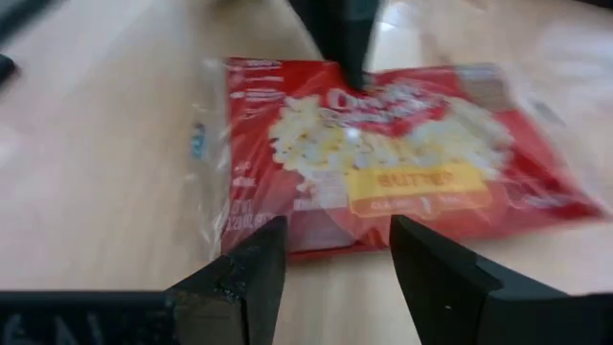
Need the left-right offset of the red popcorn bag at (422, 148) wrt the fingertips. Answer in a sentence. The arm's lateral step to align the jaws with the red popcorn bag is 3.9 centimetres to the right.
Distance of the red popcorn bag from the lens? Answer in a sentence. The estimated depth of the red popcorn bag from the camera is 13.5 centimetres.
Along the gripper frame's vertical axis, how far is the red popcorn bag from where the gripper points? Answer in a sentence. In the wrist camera image, the vertical offset of the red popcorn bag from the gripper's pointing line is 1.9 centimetres up.
